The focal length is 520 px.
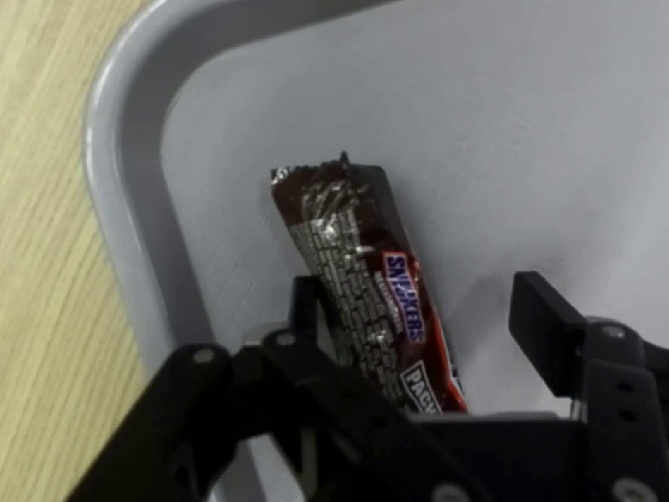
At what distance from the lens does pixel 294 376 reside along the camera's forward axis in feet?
0.351

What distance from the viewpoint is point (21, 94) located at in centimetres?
17.0

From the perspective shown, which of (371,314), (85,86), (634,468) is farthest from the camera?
(85,86)

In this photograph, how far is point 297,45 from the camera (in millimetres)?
172

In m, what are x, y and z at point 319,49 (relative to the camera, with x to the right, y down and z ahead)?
(-0.005, -0.067, 0.173)

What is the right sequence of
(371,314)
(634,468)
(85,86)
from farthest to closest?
(85,86) → (371,314) → (634,468)

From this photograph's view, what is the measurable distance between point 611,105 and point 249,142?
12.4 cm

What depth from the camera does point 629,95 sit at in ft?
0.586

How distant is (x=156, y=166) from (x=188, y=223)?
2.2 cm

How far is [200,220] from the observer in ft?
0.568

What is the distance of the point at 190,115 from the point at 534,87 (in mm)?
116

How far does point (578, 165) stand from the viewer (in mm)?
179

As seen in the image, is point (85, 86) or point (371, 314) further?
point (85, 86)

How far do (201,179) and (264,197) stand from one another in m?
0.022

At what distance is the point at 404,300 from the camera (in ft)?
0.482

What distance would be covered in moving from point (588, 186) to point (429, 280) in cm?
6.3

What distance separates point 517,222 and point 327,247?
0.238 ft

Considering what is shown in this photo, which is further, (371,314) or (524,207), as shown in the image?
(524,207)

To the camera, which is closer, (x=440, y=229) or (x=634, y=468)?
(x=634, y=468)

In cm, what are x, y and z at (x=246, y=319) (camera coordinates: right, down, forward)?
(-3.0, 2.3, 17.5)

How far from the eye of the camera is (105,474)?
83mm

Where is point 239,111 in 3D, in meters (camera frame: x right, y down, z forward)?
(-0.032, -0.047, 0.172)

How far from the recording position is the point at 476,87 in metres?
0.176
